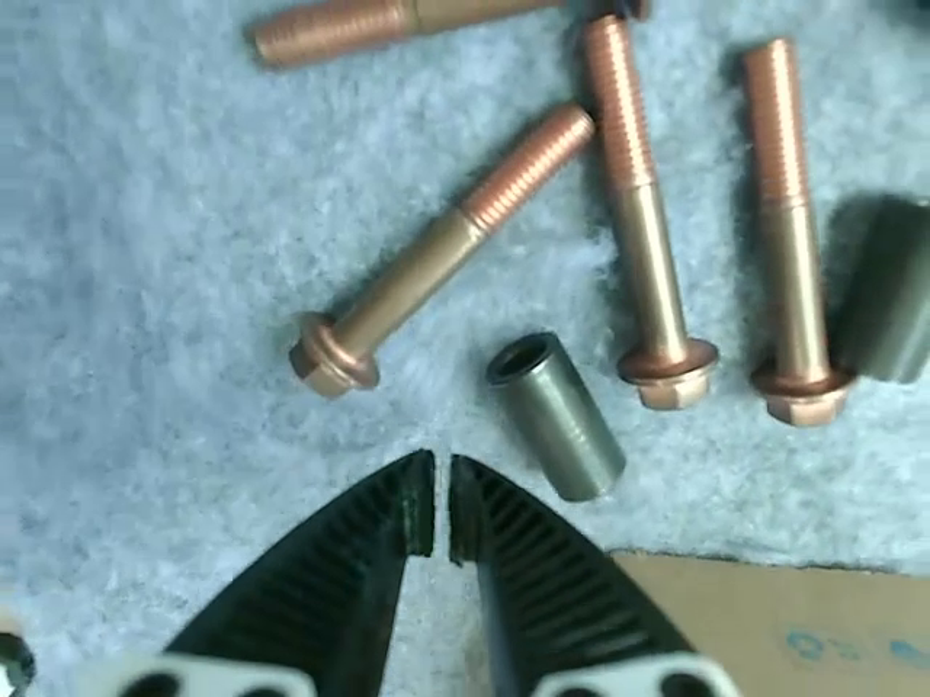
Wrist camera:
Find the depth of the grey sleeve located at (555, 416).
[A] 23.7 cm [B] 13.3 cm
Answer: [B] 13.3 cm
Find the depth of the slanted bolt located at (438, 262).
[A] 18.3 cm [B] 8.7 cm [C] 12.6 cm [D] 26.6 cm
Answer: [C] 12.6 cm
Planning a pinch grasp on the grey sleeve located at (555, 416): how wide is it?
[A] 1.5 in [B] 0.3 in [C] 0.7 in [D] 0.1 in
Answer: [C] 0.7 in
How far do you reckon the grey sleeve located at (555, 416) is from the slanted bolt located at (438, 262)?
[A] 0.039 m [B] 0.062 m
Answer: [A] 0.039 m
